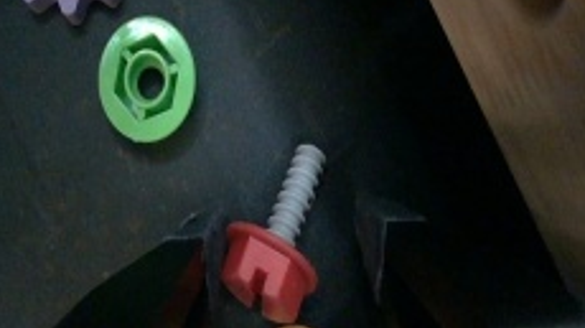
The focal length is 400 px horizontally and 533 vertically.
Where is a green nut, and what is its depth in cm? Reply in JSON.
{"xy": [146, 80], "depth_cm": 13.9}
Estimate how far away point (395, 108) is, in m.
0.146
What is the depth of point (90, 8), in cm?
14.2
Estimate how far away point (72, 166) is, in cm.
13.9
